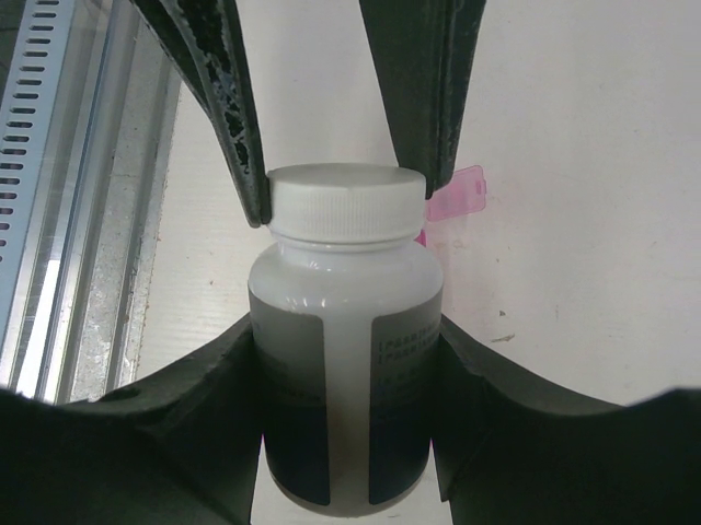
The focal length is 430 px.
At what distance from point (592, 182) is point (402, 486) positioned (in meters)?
0.263

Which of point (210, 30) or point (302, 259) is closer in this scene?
point (210, 30)

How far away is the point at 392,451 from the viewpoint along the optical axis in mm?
106

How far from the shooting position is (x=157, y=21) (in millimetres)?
98

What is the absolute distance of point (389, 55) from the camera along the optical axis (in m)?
0.101

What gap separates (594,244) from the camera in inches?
11.21

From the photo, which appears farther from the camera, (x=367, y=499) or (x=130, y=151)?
(x=130, y=151)

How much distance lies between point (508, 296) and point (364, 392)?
206mm

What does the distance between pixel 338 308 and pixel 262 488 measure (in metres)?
0.211

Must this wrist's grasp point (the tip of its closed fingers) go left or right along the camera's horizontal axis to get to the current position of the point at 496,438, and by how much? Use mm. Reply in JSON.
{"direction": "right", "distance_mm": 26}

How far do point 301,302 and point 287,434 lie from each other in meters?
0.037

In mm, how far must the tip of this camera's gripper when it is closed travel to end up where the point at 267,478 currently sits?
162

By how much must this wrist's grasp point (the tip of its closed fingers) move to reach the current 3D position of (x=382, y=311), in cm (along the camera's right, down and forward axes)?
(0.8, -0.8, -5.6)

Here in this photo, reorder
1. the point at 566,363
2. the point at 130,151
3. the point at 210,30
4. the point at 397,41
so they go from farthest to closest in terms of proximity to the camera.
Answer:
1. the point at 130,151
2. the point at 566,363
3. the point at 397,41
4. the point at 210,30

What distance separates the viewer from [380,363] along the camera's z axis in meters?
0.097

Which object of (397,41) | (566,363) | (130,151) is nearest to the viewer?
(397,41)

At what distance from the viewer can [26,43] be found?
31.3 cm

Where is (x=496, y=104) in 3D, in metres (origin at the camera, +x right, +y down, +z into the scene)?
(0.103, -0.115, 0.303)

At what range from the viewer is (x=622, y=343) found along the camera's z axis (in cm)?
27.3

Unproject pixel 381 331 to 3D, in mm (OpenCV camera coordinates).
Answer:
(7, 15, 94)

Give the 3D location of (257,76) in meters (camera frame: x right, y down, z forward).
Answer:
(-0.068, -0.137, 0.306)

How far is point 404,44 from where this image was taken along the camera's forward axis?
0.093 m

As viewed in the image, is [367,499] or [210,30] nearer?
[210,30]

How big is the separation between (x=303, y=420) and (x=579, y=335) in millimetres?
234

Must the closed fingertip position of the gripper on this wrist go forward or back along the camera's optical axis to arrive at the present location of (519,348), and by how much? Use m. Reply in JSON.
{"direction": "forward", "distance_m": 0.122}

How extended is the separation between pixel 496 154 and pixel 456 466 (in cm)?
24.5

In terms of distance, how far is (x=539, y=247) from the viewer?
0.932 ft
